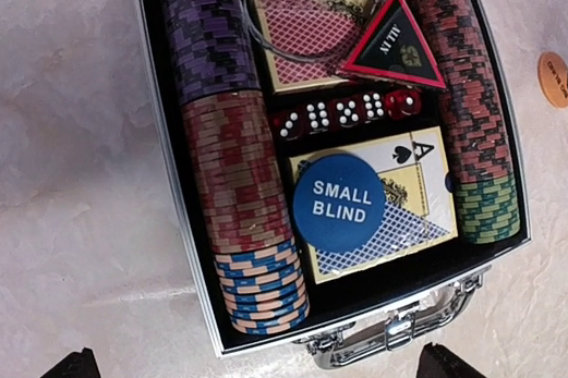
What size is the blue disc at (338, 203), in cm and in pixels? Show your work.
Physical span: about 4.8 cm
Edge pixels: (333, 252), (344, 155)
Span in the image = sqrt((344 - 333)^2 + (252 - 155)^2) = 98 px
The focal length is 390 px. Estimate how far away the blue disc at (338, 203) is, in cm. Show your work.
Distance from the camera = focal length * physical span / span in the image = 390 * 4.8 / 98 = 19.1 cm
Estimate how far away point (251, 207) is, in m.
0.162
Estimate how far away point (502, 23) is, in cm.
23.5
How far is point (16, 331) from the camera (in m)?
0.186
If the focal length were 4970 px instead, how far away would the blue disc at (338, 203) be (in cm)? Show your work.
Distance from the camera = focal length * physical span / span in the image = 4970 * 4.8 / 98 = 243.4 cm
